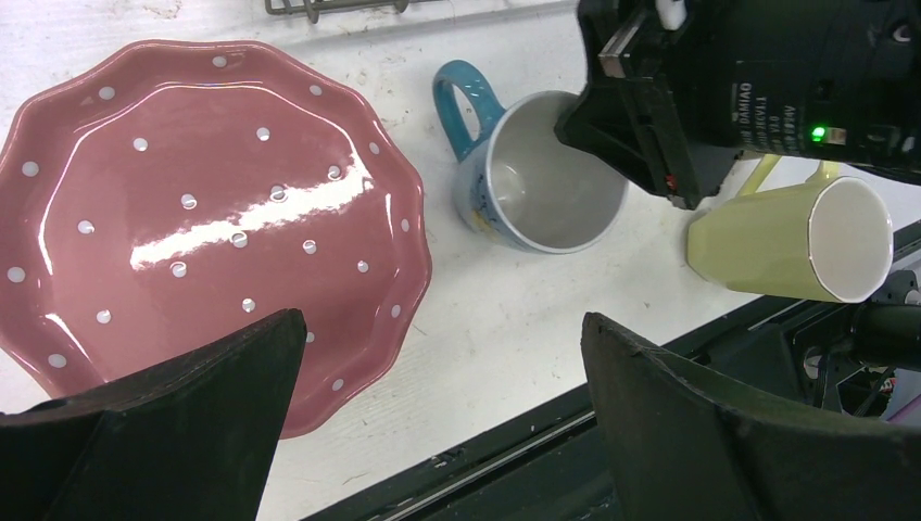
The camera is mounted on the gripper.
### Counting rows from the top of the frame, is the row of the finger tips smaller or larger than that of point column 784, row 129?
larger

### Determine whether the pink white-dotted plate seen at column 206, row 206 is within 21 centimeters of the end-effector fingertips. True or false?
true

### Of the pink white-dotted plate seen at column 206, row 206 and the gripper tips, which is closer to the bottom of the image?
the gripper tips

